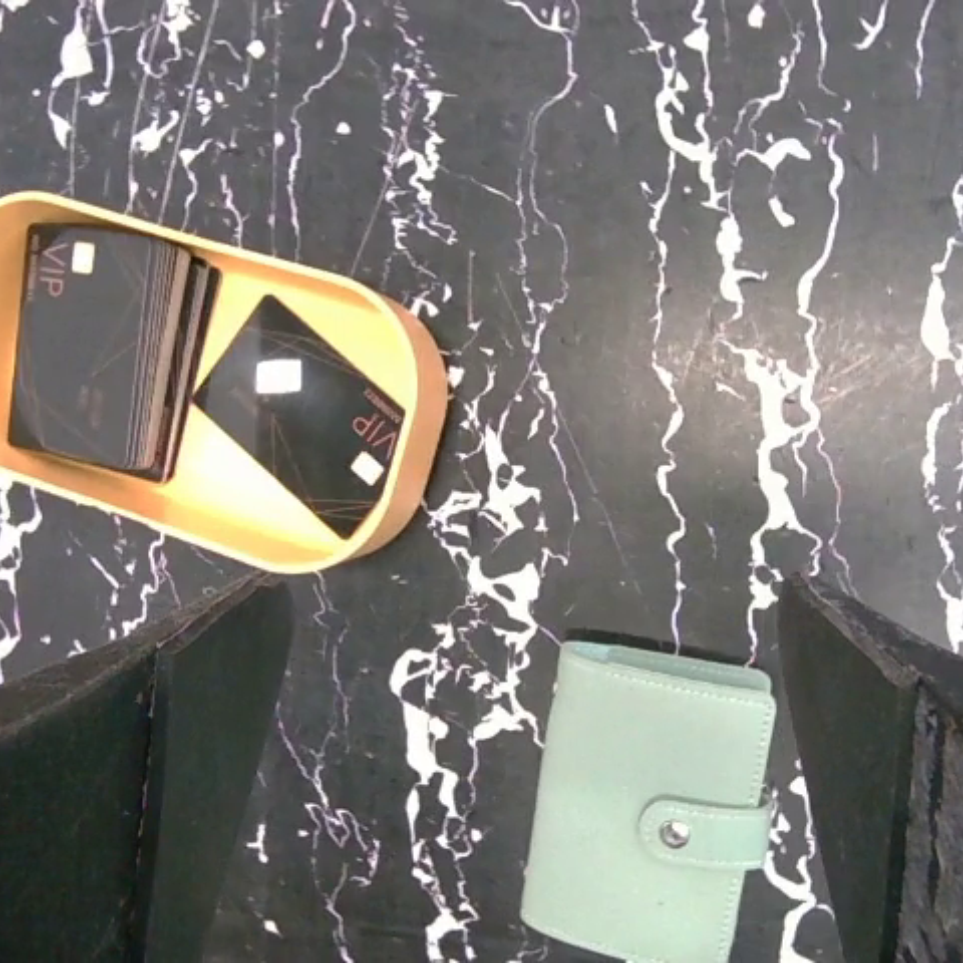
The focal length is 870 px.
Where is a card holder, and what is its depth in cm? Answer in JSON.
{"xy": [653, 813], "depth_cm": 29.4}
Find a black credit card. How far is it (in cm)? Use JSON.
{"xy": [287, 396], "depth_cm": 33.0}
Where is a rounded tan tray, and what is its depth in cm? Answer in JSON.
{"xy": [221, 506], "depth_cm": 33.8}
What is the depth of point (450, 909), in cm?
33.5
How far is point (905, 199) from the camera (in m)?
0.291
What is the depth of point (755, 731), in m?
0.290
